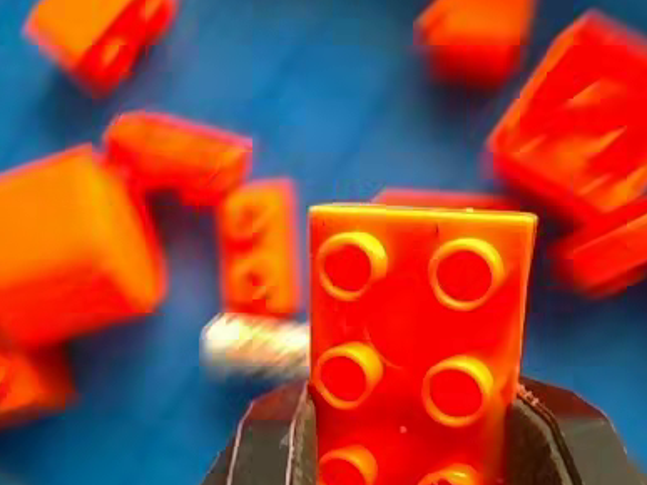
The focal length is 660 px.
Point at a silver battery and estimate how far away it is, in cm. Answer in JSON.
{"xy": [238, 343], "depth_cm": 15.5}
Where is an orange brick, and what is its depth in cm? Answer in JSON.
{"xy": [417, 288], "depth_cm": 9.0}
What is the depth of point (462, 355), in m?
0.090
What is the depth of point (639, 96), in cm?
14.5
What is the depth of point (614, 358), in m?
0.153
